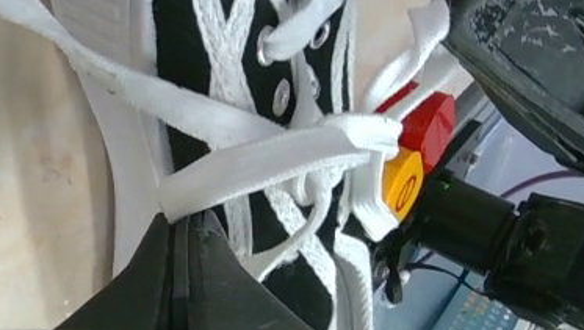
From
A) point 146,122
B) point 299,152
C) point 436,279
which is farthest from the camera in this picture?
point 436,279

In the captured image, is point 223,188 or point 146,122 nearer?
point 223,188

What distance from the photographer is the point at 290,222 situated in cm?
17.2

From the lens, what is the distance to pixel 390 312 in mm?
679

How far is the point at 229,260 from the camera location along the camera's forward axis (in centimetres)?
11.1

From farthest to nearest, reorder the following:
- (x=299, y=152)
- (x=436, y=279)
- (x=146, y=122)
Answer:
(x=436, y=279) → (x=146, y=122) → (x=299, y=152)

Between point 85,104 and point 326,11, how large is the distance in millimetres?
69

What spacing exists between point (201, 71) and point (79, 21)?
0.097 ft

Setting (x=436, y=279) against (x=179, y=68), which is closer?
(x=179, y=68)

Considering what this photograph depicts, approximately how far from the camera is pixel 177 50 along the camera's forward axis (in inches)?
5.40

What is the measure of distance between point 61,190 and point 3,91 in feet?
0.139

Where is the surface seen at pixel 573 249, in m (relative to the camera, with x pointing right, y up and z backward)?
(0.190, -0.057, -0.500)

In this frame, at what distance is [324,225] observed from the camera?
187 millimetres

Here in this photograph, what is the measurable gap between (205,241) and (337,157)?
1.23 inches

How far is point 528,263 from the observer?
506 millimetres

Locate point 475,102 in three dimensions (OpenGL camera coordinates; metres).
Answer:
(0.155, 0.055, -0.615)

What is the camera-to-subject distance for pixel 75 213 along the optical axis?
198mm

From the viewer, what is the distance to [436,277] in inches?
32.06

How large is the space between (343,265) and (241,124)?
0.297 feet

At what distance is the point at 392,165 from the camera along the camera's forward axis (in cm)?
37.8

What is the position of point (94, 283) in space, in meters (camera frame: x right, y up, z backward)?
(-0.067, -0.040, -0.224)

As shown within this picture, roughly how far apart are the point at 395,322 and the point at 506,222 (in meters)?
0.226

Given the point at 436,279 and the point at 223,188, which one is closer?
the point at 223,188
